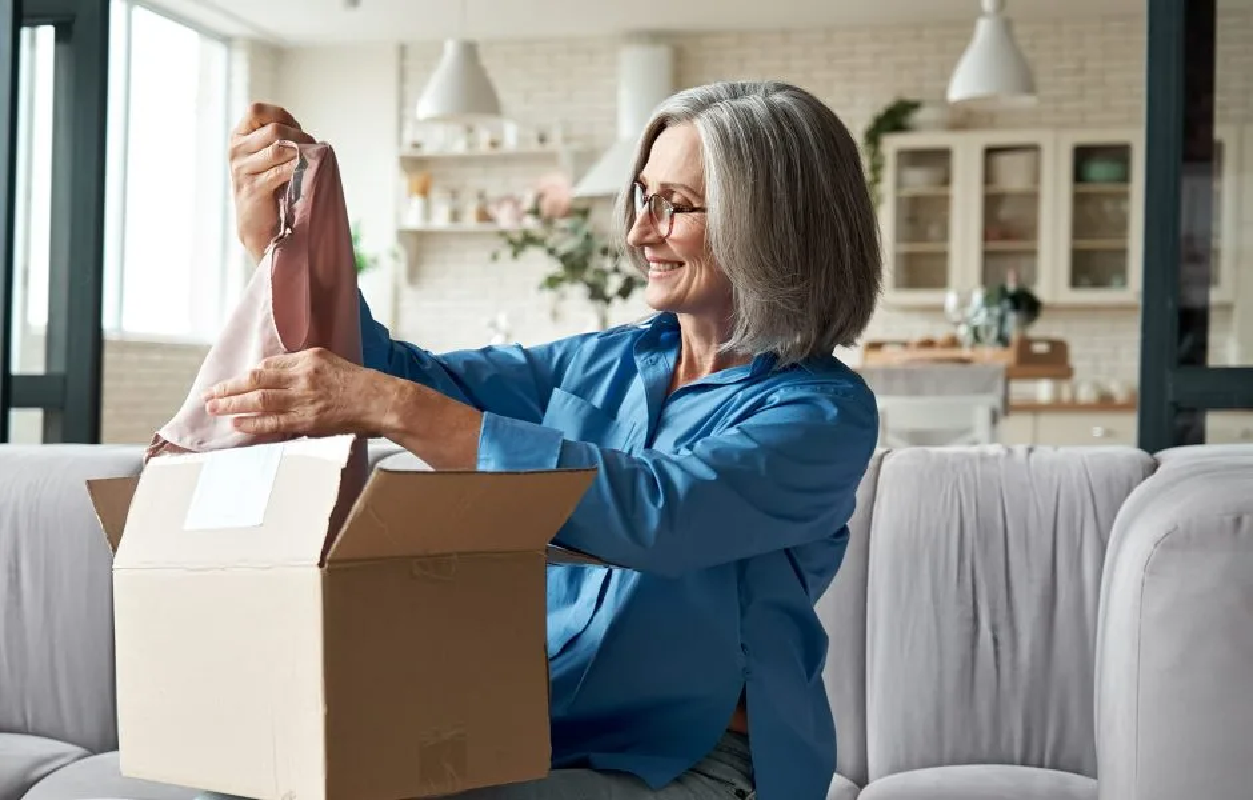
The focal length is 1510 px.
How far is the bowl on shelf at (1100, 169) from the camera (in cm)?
784.8
